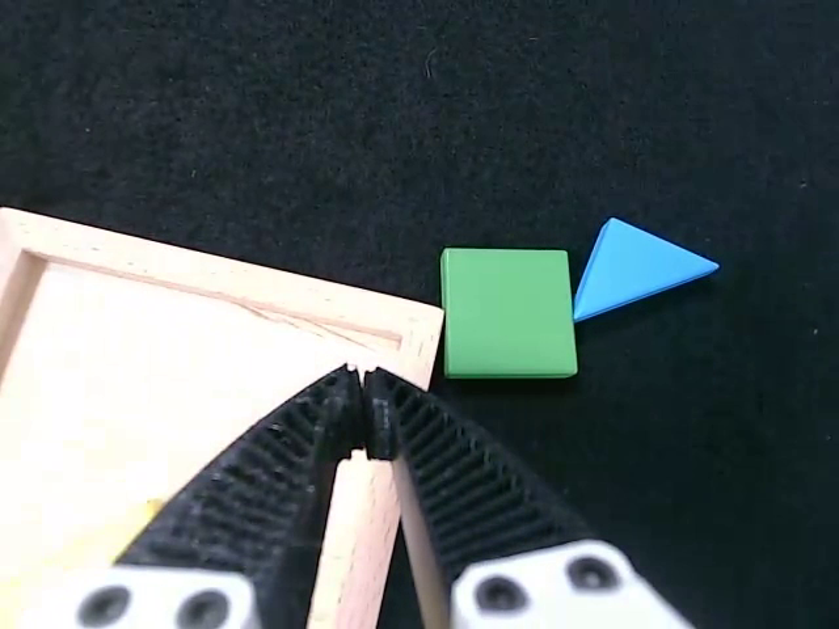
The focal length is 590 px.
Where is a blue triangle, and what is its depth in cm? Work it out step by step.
Location: (637, 270)
Opposite edges: (620, 220), (647, 296)
Span in the image = sqrt((647 - 620)^2 + (296 - 220)^2) = 81 px
Actual span ≈ 2.4 cm
Depth = focal length * actual span / span in the image = 590 * 2.4 / 81 = 17.5 cm
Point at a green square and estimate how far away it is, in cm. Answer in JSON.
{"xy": [509, 312], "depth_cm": 16.3}
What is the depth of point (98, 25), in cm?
18.6
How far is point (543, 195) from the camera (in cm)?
18.3
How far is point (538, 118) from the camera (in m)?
0.190
